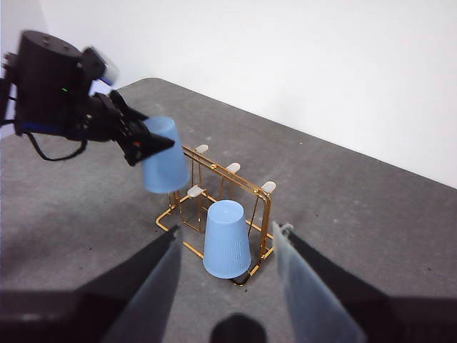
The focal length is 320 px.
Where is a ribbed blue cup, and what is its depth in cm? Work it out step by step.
Location: (227, 255)
Opposite edges: (227, 200), (227, 278)
Size in the image = 278 - 200 = 78 px
True size ~ 12.5 cm
Distance = focal length * true size / size in the image = 320 * 12.5 / 78 = 51.3 cm
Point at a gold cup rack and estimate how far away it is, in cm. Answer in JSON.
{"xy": [262, 193], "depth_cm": 49.7}
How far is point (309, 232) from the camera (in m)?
0.649
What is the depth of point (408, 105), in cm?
74.0
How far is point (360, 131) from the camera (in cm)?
83.6
